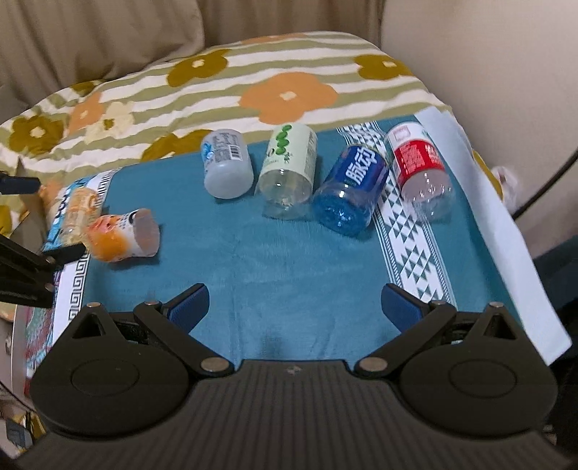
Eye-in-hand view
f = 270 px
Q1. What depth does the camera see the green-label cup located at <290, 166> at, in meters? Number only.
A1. 0.280

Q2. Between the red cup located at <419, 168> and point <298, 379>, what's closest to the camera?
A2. point <298, 379>

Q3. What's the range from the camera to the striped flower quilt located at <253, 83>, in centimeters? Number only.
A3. 80.7

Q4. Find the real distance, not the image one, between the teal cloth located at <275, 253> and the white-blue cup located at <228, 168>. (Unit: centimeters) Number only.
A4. 10.9

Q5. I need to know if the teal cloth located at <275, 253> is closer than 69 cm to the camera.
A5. Yes.

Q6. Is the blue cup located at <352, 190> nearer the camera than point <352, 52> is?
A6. Yes.

